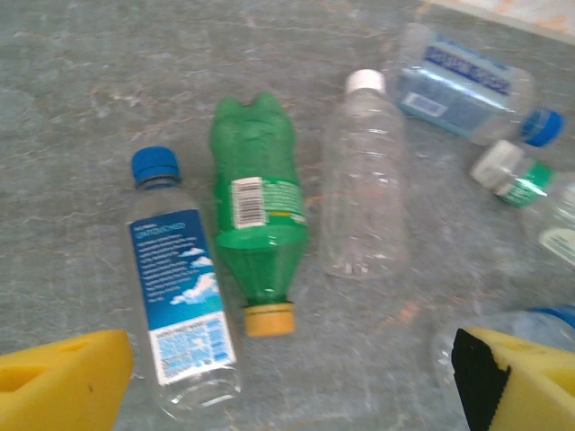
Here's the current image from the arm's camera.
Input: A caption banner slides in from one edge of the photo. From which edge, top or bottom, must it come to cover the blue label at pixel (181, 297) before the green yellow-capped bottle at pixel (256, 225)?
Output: bottom
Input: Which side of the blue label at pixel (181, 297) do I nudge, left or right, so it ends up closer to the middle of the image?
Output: left
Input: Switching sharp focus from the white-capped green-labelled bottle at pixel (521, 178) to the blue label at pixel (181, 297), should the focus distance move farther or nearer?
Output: nearer
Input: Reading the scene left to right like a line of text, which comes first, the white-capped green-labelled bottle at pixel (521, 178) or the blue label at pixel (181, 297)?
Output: the blue label
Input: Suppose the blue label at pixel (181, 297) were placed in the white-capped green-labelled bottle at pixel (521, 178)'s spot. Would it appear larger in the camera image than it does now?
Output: no
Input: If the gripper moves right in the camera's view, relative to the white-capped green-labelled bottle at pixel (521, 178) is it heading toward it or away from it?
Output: toward it
